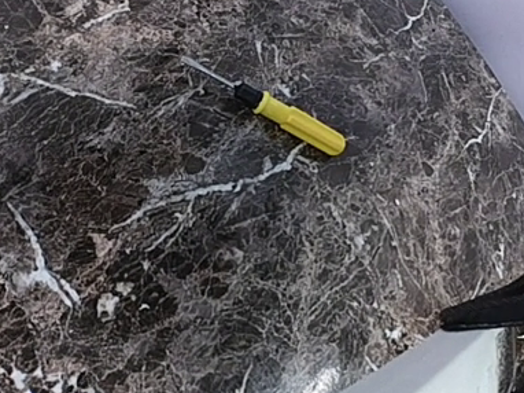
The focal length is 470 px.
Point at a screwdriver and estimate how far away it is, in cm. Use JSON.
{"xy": [296, 122], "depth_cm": 35.2}
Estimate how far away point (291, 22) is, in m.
0.40
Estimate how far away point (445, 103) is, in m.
0.51
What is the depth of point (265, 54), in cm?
37.4
